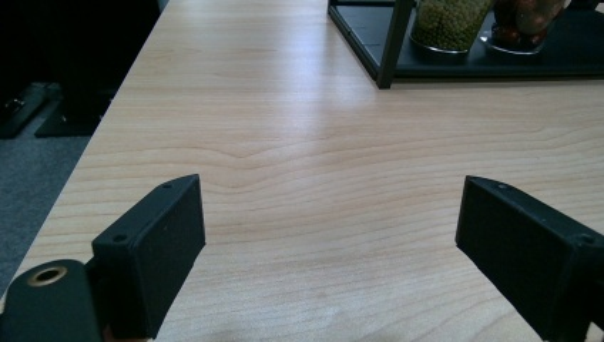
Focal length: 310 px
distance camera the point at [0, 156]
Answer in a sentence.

The distance between the camera and the point at [0, 156] comes out to 106.9cm.

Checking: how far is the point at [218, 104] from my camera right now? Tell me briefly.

The point at [218, 104] sits 22.6cm from the camera.

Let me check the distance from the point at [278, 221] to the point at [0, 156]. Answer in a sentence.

The estimated distance from the point at [0, 156] to the point at [278, 221] is 138.6cm.

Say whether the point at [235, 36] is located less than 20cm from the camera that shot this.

nope

